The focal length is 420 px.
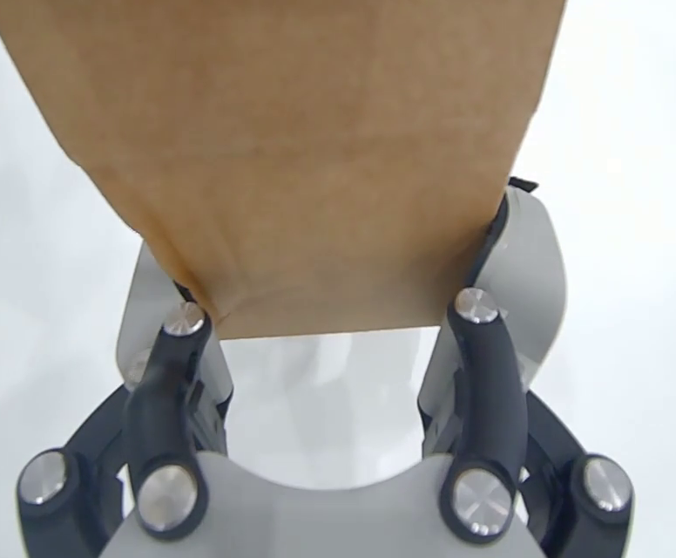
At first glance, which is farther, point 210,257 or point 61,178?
point 61,178

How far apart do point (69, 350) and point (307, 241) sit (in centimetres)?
17.1

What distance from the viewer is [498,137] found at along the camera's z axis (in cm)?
7.0

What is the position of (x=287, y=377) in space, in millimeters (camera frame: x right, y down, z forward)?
(-27, 46, 206)

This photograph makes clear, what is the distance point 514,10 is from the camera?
5.3cm

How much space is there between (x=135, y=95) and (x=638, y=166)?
0.249 m

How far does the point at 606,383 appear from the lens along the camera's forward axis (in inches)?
8.33

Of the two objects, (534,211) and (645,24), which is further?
(645,24)

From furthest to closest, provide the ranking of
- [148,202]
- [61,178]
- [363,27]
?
[61,178], [148,202], [363,27]

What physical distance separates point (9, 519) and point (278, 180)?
0.228 meters

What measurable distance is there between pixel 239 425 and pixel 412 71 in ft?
0.607

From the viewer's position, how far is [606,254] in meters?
0.213

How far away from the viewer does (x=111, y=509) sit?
0.078 metres

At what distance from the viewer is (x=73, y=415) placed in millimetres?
202

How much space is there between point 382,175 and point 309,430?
0.159m

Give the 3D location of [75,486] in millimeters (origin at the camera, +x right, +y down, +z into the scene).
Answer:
(-45, 35, 73)

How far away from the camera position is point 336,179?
75mm

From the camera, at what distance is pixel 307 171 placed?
7.4cm

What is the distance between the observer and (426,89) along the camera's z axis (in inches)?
2.44

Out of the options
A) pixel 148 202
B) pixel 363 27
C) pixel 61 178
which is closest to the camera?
pixel 363 27

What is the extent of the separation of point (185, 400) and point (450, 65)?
0.070m

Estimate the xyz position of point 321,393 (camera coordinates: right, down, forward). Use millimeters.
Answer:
(-11, 54, 206)

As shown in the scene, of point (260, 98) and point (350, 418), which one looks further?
point (350, 418)
